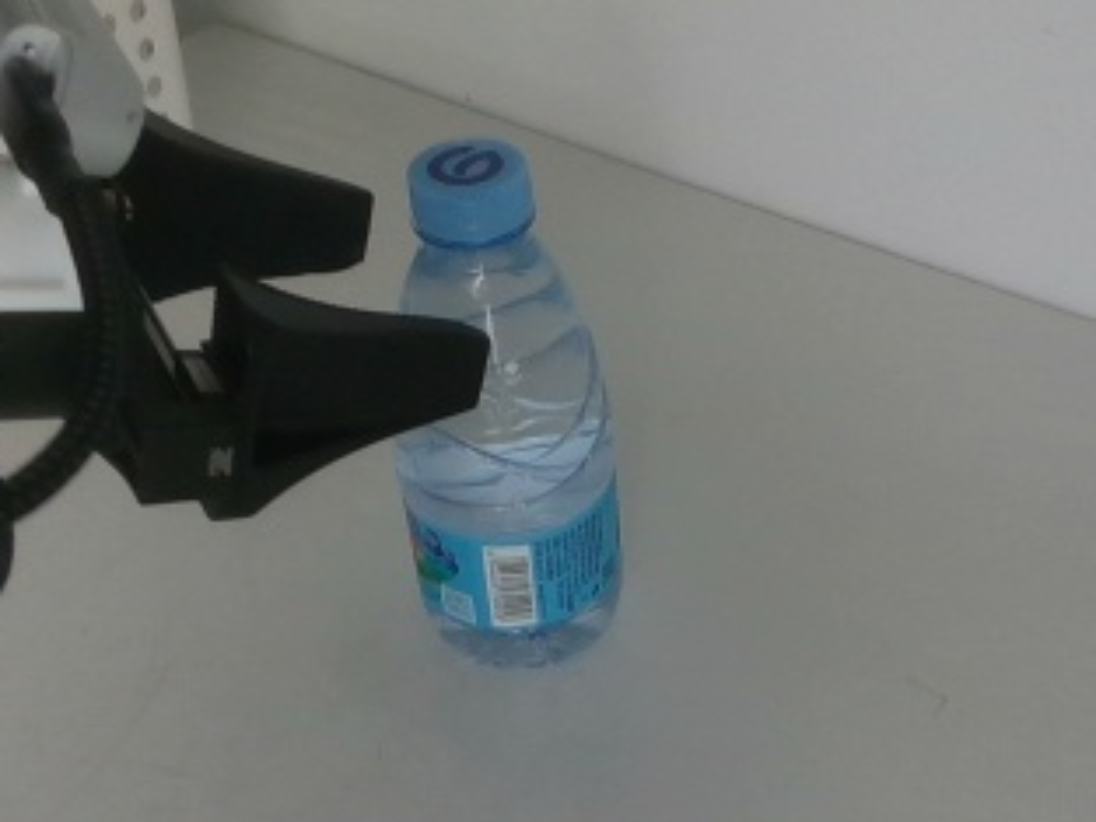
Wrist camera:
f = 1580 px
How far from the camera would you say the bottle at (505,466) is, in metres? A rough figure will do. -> 0.44 metres
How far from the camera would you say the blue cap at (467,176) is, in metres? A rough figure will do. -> 0.40 metres
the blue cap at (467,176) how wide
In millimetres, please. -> 30 millimetres
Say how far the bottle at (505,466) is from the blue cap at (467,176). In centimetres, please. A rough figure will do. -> 8 centimetres
